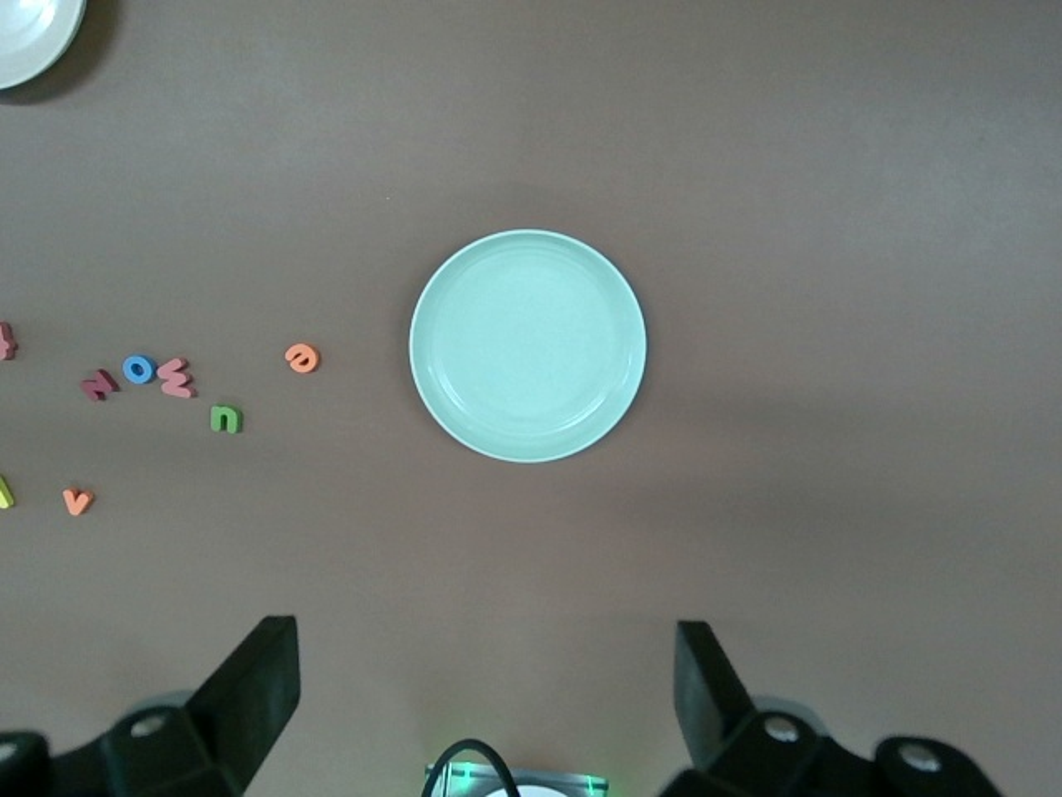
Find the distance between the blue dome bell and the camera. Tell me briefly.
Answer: I can't answer that: there isn't a blue dome bell in the photo.
